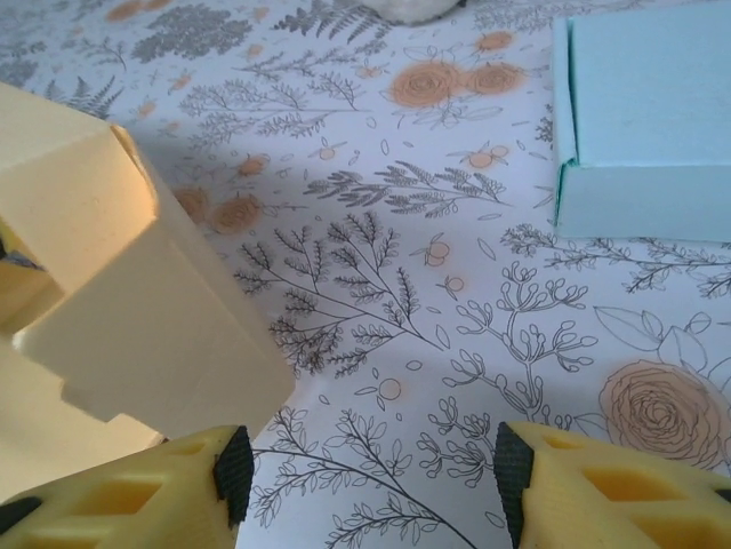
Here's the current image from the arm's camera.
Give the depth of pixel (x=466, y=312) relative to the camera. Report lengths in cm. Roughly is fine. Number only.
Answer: 19
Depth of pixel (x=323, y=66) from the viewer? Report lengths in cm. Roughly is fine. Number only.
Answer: 32
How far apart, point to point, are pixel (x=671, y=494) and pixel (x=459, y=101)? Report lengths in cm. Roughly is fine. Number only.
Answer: 24
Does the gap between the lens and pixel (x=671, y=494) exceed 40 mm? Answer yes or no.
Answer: Yes
